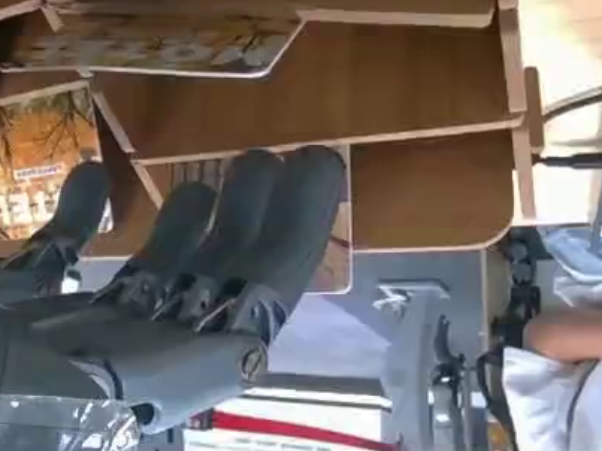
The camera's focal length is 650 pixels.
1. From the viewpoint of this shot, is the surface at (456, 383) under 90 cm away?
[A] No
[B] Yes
[A] No
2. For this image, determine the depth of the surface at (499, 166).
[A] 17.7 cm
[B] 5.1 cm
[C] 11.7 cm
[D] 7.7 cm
[A] 17.7 cm
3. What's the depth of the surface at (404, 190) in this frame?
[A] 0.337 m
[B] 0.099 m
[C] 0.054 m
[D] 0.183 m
[D] 0.183 m
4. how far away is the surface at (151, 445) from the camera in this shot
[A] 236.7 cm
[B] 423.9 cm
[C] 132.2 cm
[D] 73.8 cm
[C] 132.2 cm
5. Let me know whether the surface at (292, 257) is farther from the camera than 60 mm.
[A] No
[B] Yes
[B] Yes
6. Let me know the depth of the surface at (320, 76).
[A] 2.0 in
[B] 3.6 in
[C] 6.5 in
[C] 6.5 in
